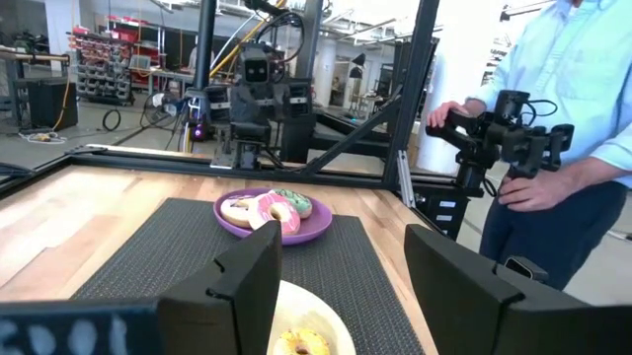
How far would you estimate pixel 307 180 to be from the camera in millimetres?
668

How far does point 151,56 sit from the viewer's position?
11.328 feet

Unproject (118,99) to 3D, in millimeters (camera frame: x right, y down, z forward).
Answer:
(-2072, -849, 3285)

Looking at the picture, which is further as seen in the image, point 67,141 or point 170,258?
point 67,141

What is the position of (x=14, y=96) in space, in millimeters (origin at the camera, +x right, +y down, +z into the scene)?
(-2224, -620, 2313)

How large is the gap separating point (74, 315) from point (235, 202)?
45.4 centimetres

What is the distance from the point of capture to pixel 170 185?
19.77 inches

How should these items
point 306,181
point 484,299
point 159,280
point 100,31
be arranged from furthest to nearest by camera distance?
point 100,31
point 306,181
point 159,280
point 484,299

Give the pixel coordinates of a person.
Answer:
[583, 89]

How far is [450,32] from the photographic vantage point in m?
2.35

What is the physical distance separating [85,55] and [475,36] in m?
3.52

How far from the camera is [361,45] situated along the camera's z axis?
3638mm

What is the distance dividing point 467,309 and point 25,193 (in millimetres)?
519

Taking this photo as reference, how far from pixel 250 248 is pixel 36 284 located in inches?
12.47

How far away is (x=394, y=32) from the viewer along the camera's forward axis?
3.59 m

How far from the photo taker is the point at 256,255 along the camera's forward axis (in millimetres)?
78

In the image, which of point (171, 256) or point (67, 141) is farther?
point (67, 141)

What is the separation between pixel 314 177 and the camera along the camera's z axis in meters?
0.67
